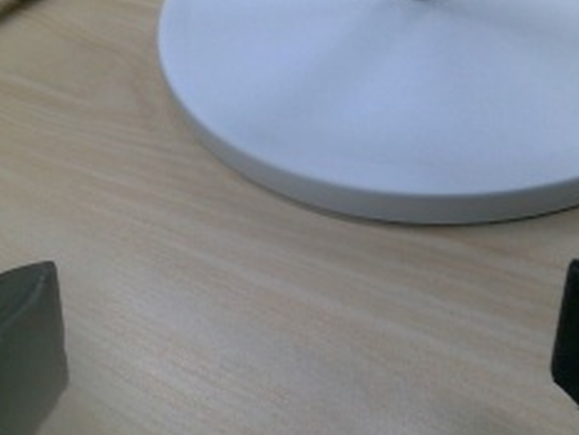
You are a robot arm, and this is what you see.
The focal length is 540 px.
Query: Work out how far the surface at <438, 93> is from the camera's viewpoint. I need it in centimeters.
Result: It's 17.7 cm away.
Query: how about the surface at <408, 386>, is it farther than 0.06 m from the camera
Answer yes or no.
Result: yes
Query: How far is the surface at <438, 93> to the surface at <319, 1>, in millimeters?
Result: ~68 mm
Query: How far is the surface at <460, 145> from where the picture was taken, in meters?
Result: The camera is 0.162 m from the surface at <460, 145>.
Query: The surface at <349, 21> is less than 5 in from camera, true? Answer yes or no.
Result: no
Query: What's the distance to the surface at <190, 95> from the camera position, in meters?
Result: About 0.189 m.
